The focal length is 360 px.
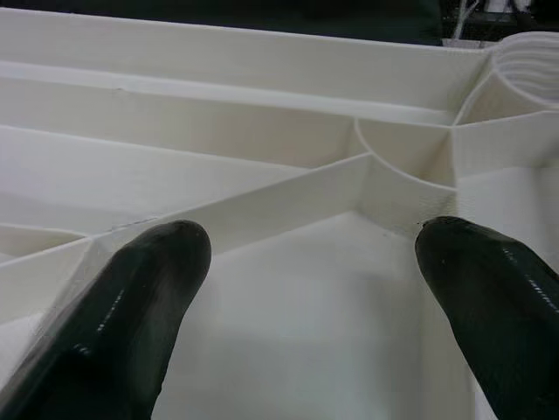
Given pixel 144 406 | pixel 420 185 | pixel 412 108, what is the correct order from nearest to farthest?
1. pixel 144 406
2. pixel 420 185
3. pixel 412 108

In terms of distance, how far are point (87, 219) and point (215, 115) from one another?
74mm

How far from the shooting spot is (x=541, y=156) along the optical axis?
0.149 m

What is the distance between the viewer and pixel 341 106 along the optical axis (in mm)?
171

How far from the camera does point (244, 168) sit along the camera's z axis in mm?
171

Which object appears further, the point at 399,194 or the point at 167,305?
the point at 399,194

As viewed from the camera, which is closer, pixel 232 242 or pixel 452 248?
pixel 452 248

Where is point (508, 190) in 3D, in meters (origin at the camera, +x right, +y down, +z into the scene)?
(0.095, -0.008, 0.147)

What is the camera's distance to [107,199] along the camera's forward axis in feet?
0.542

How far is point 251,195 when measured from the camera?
0.123m

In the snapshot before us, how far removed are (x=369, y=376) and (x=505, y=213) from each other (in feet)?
0.280

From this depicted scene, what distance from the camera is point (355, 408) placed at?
10.6 cm

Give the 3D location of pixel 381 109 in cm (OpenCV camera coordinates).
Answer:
(4.9, -5.0, 17.5)

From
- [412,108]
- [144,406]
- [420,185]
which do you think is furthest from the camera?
[412,108]

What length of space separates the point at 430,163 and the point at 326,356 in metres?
0.088

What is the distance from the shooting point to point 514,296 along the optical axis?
0.207 ft

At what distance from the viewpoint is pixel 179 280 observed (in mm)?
80

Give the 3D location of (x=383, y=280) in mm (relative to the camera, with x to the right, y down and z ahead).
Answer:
(38, 27, 134)

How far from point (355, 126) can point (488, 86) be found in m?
0.074

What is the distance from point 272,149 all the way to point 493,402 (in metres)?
0.126

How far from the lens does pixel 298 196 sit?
13.1cm

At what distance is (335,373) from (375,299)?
3.0 centimetres

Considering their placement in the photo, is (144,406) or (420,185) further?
(420,185)
